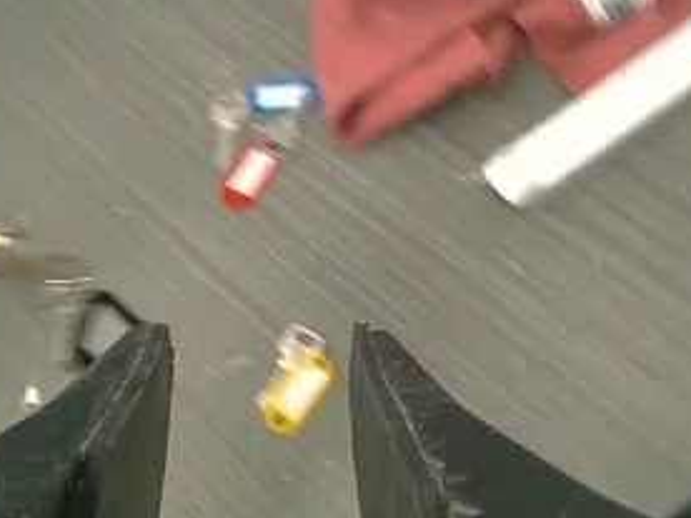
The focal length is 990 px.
> By what amount is pixel [249, 18] deeper than pixel [136, 439]?
1: 55.5 centimetres 2: 117.5 centimetres 3: 26.2 centimetres 4: 249.0 centimetres
1
> Identify the one closer to the camera: pixel [384, 441] or pixel [113, 56].
1: pixel [113, 56] 2: pixel [384, 441]
2
> what is the distance from camera to pixel [38, 226] minus the distance to pixel [627, 339]
1: 17.0 centimetres 2: 9.7 centimetres
2
> Please report the distance between the lens and pixel [564, 196].
1: 56.4 centimetres 2: 102.7 centimetres 3: 186.9 centimetres 4: 340.3 centimetres
1
> Not the pixel distance, the real one: how far is pixel [249, 18] from pixel [384, 441]?
1: 106.7 centimetres 2: 59.2 centimetres
2
